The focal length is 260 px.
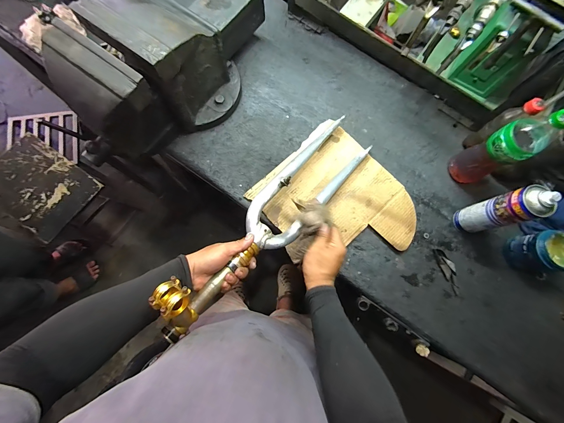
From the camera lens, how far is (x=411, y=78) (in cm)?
76.3

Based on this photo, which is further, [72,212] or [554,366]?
[72,212]

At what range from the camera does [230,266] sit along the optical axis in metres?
0.510

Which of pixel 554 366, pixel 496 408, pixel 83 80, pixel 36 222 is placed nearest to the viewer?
pixel 83 80

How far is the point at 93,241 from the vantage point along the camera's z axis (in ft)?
4.732

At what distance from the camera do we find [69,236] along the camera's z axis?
1361mm

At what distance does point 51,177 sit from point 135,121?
743mm

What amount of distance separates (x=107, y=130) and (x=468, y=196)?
87.9 centimetres

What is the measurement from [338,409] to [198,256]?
332 mm

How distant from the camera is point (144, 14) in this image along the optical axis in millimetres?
496

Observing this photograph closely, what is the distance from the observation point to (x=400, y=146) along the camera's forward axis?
73.4 cm

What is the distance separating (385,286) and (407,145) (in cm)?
39.0

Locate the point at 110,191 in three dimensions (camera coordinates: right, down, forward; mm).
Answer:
(-966, -111, 1485)

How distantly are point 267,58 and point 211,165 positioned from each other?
1.201ft

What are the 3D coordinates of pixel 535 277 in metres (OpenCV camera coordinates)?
(0.636, 0.165, 0.662)

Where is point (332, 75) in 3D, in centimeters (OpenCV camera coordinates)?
(15.0, -40.2, 77.8)

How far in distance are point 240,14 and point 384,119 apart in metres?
0.458

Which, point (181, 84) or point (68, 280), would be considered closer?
point (181, 84)

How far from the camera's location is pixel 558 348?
640 mm

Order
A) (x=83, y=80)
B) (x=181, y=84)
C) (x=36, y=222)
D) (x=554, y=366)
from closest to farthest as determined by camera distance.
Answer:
(x=83, y=80), (x=181, y=84), (x=554, y=366), (x=36, y=222)

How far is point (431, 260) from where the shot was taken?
0.670m

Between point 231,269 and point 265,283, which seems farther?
point 265,283

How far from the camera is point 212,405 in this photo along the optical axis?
274 mm
